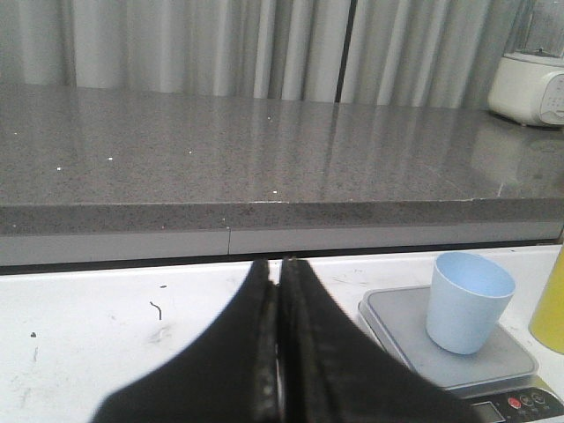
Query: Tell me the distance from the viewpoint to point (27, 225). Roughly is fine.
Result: 52 centimeters
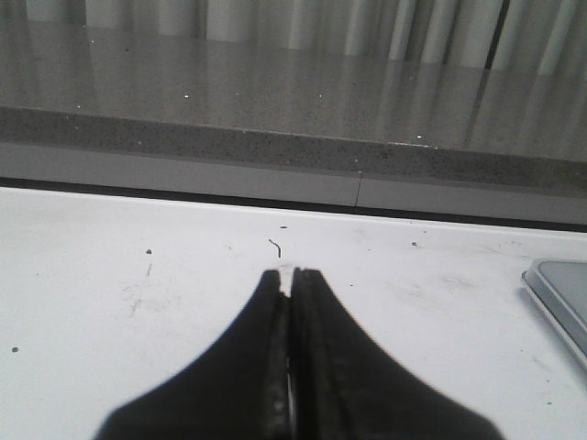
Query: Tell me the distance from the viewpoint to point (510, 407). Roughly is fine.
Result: 32 centimeters
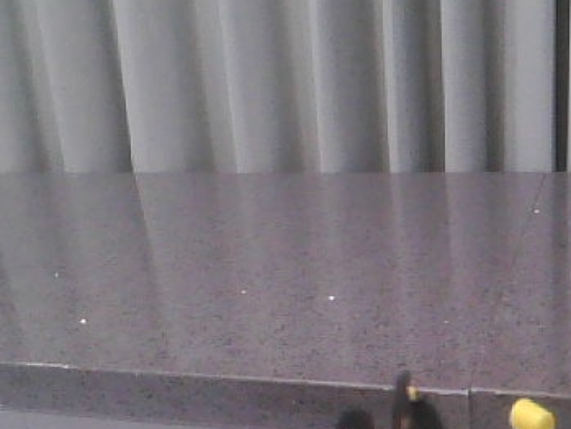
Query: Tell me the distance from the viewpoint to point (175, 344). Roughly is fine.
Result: 65 centimeters
